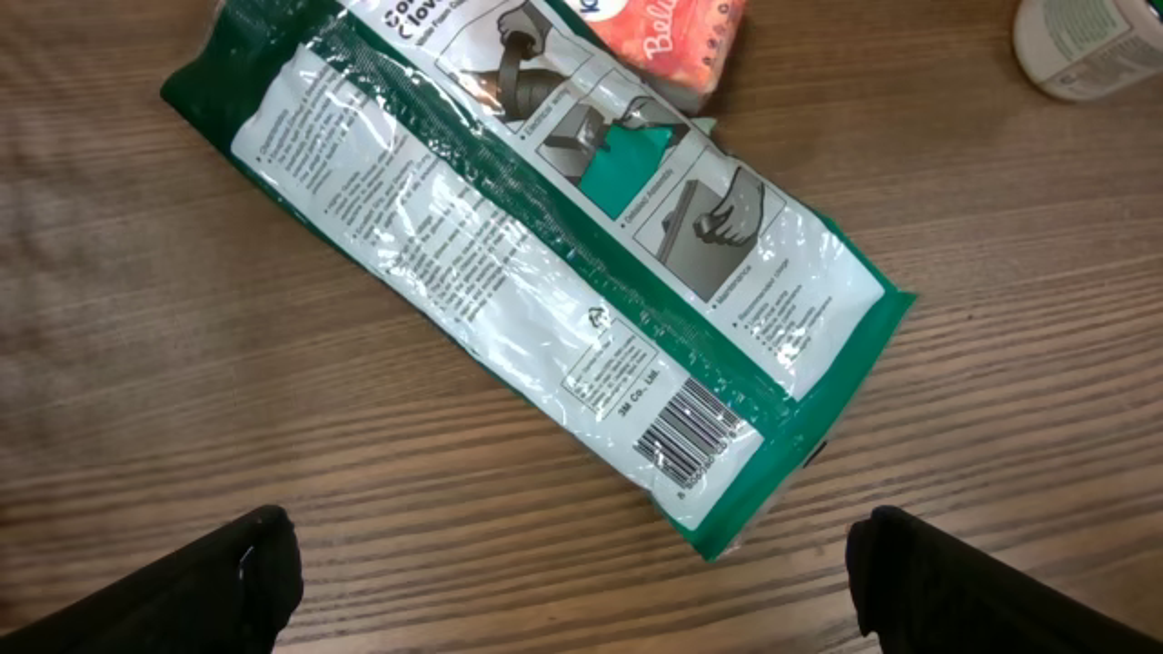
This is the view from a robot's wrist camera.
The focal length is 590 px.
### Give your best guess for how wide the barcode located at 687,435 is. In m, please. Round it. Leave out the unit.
0.03

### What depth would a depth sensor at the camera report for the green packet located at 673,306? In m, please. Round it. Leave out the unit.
0.22

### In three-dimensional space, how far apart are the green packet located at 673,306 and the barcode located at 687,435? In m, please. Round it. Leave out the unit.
0.05

